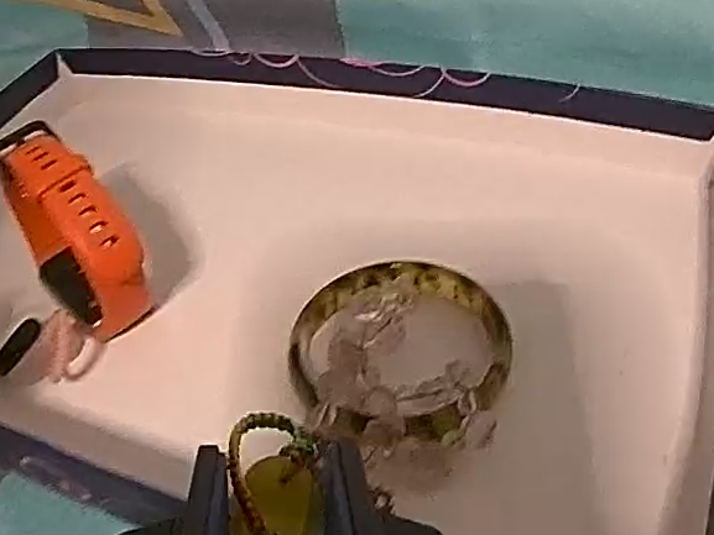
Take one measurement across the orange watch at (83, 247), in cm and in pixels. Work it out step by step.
Real span: about 7.0 cm
Edges: (16, 130), (129, 327)
Span in the image = sqrt((129 - 16)^2 + (327 - 130)^2) = 227 px
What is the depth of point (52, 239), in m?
0.259
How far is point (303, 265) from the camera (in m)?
0.248
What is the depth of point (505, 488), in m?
0.177
